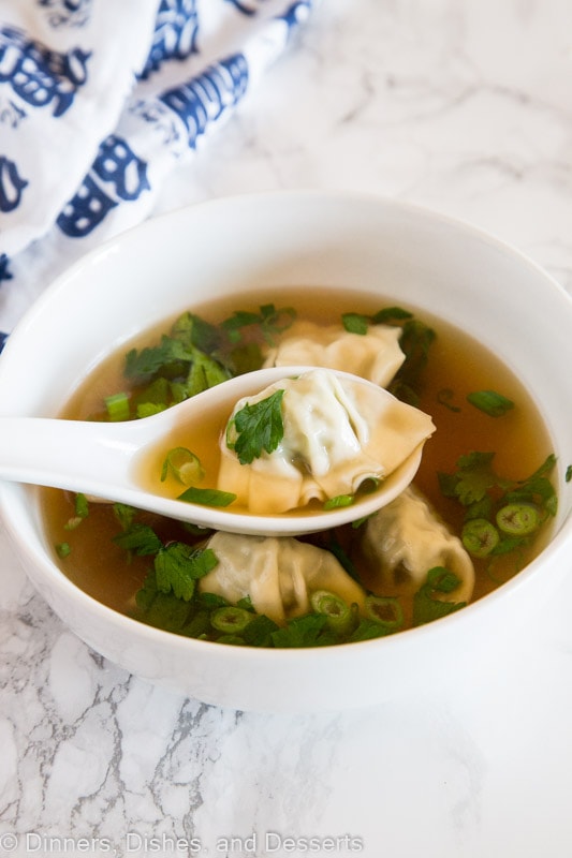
Please give distance of the dumpling @ 323,442 from the cilantro leaf @ 257,428. Answer: roughly 19 mm
What depth does the camera see the cilantro leaf @ 257,428 at? Answer: roughly 362 mm
How far away does the chopped green onion @ 207,497 sit from the point where this was shot? Answer: roughly 361 mm
Do you think the spot at 295,272 or the spot at 566,669 is closer to the camera? Answer: the spot at 566,669
Estimate how far from the lens the dumpling @ 323,442 is. Answer: roughly 369 mm
The spot at 400,516 — depth? Answer: roughly 367 mm
